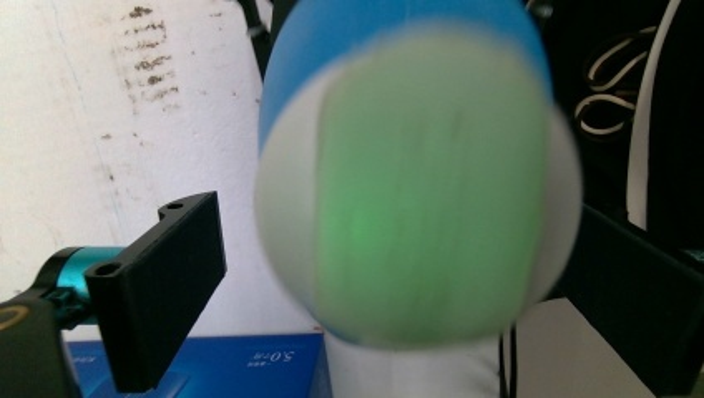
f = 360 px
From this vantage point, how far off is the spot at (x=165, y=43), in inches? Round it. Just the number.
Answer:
10
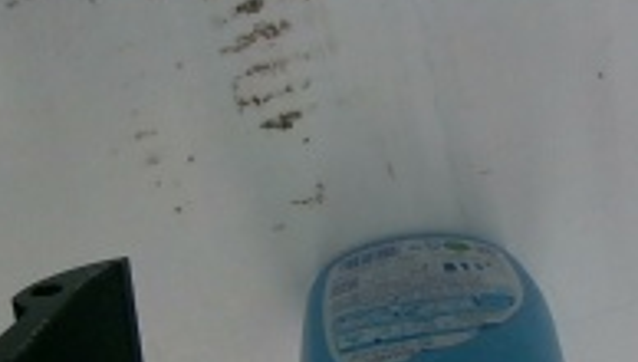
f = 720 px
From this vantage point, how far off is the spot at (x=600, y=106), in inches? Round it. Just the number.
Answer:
11
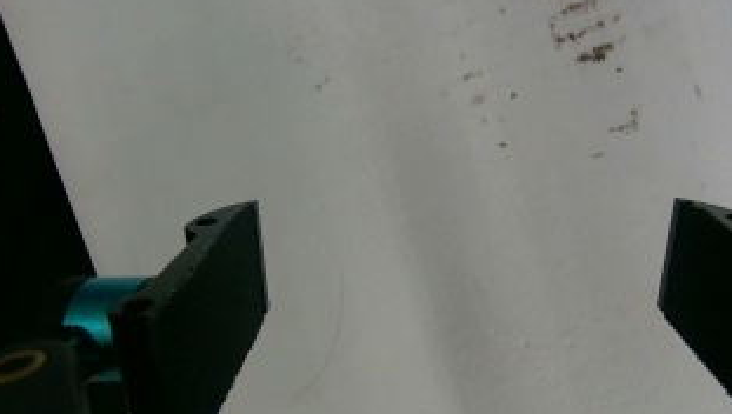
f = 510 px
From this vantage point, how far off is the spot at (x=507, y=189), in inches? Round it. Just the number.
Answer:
9
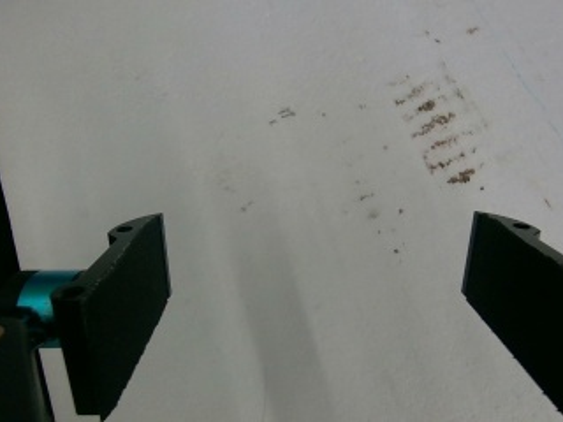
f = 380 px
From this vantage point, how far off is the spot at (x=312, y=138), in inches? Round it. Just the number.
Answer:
9
